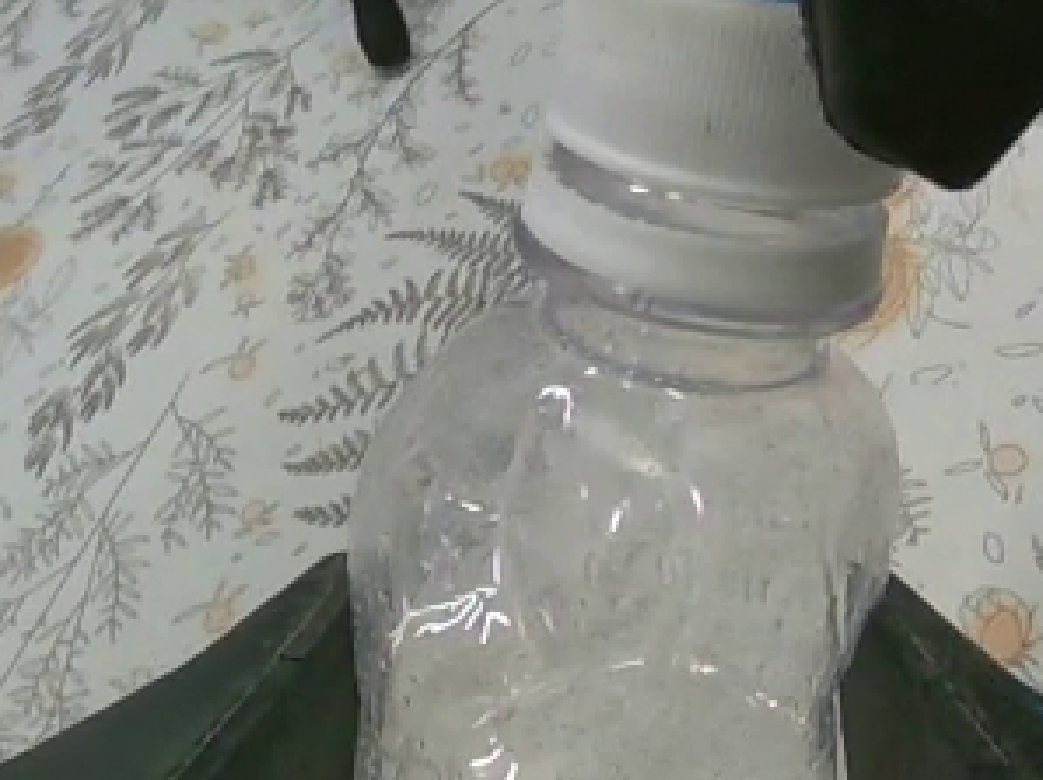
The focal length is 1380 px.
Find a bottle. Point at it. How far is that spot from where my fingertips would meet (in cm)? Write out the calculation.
Where the fingertips would meet: at (614, 595), depth ≈ 14.9 cm
Bottle: at (628, 505), depth ≈ 11.3 cm
Forward = object depth - fingertip depth = 11.3 - 14.9 = -3.6 cm
Right of the fingertips ≈ 0.1 cm
Down from the fingertips ≈ -1.2 cm
Distance = √(forward² + right² + down²) = √((-3.6)² + 0.1² + (-1.2)²) = 3.8 cm
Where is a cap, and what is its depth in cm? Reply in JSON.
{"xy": [698, 180], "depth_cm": 10.3}
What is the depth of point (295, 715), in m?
0.11
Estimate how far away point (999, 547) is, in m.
0.34
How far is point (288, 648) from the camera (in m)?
0.11
